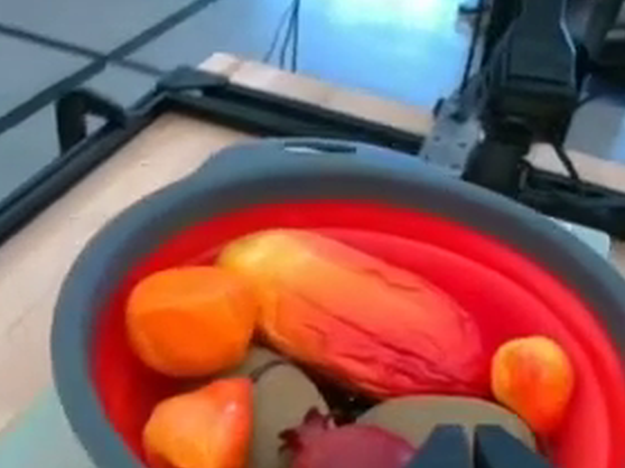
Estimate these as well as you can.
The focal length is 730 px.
1. Teleop here, how wide is the orange-yellow fruit located at (534,379) so I can set the jaws? In mm, please. Roughly is fine. Reply in plain English.
To grasp the orange-yellow fruit located at (534,379), the gripper must open about 32 mm.
